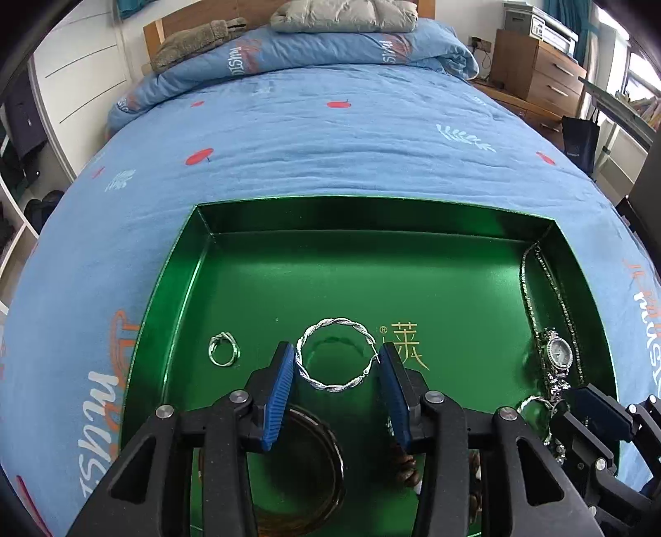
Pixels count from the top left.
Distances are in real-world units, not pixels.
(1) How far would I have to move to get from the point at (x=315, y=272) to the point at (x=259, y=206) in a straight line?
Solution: 6.1 cm
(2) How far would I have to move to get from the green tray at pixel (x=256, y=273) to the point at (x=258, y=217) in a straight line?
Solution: 4.2 cm
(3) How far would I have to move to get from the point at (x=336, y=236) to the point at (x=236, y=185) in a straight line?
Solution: 13.5 cm
